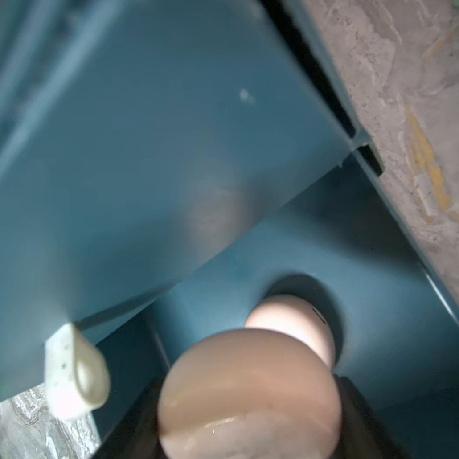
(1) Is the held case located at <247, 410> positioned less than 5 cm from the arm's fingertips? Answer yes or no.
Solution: yes
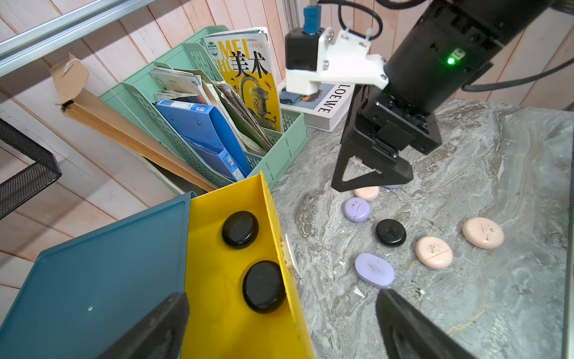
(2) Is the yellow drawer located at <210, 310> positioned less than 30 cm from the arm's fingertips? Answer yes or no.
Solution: yes
